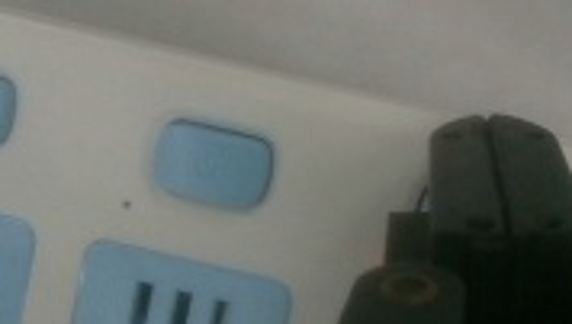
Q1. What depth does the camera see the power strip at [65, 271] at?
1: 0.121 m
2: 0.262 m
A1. 1

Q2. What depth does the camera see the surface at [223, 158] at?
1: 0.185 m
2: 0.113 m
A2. 2

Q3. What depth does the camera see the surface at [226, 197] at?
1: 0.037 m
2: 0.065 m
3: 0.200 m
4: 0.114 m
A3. 4

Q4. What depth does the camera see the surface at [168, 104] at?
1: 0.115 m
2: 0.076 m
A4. 1

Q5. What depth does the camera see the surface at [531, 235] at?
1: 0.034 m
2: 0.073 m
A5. 2

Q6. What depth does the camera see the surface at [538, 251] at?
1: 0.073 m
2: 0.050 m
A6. 1

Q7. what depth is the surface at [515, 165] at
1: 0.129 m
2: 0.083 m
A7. 2

